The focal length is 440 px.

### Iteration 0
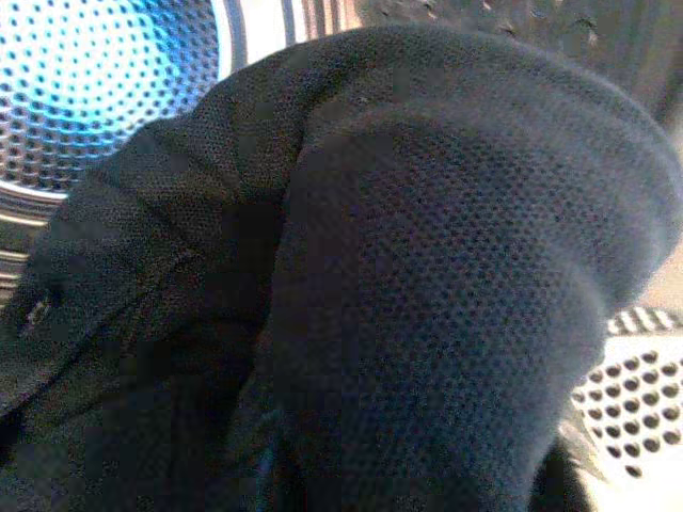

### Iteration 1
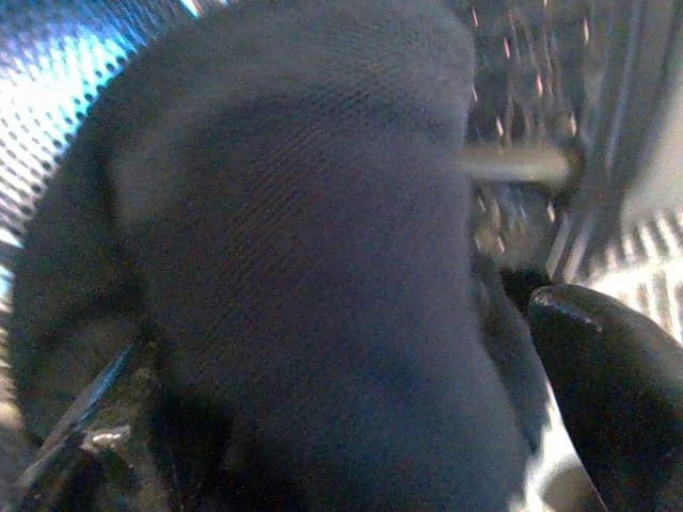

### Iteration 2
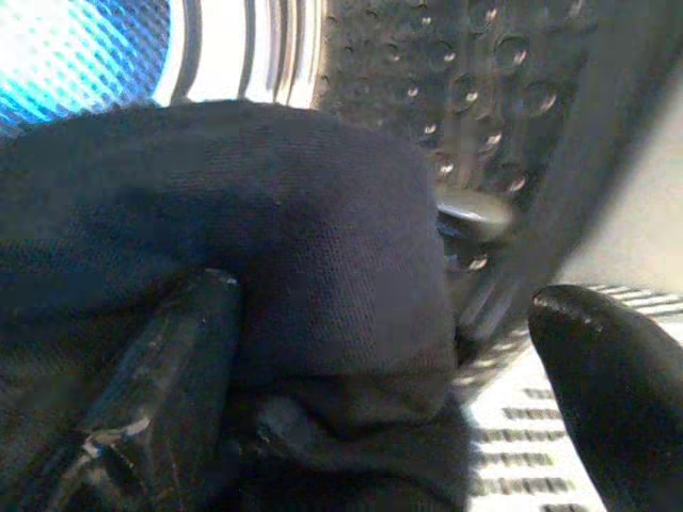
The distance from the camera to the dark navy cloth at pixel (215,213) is 0.086 m.
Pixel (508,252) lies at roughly 0.269 m from the camera.
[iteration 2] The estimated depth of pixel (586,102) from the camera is 0.231 m.
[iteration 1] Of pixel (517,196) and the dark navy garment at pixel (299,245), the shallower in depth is the dark navy garment at pixel (299,245).
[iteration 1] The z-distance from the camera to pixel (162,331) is 0.066 m.
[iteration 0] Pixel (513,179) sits 0.053 m from the camera.
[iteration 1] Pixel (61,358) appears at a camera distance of 0.089 m.
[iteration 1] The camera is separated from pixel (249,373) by 0.062 m.
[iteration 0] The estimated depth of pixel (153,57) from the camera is 0.458 m.
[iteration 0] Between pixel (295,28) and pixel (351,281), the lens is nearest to pixel (351,281).
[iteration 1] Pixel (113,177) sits 0.072 m from the camera.
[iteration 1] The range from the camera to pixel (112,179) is 0.072 m.
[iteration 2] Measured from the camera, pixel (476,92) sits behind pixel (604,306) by 0.234 m.
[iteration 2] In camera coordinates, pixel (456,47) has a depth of 0.330 m.
